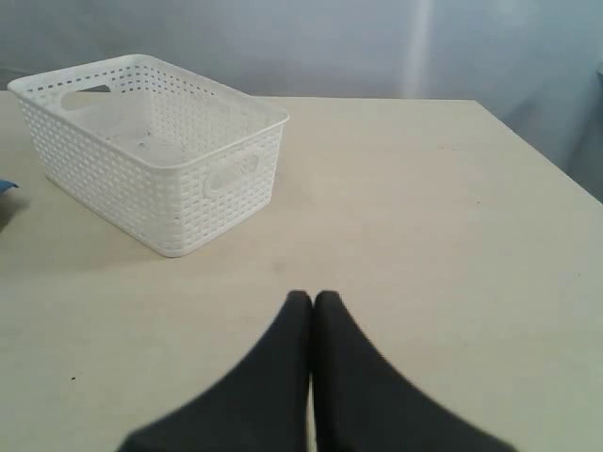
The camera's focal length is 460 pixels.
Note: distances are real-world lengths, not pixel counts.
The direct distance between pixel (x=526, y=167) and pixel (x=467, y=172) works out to 3 inches.
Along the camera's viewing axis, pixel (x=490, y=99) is 39 inches out.
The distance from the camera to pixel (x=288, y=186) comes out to 19 inches.
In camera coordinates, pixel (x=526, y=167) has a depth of 22 inches.
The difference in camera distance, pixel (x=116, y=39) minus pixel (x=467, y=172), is 11 inches.
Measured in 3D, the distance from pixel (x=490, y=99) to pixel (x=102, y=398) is 38 inches.
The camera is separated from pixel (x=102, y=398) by 11 inches.
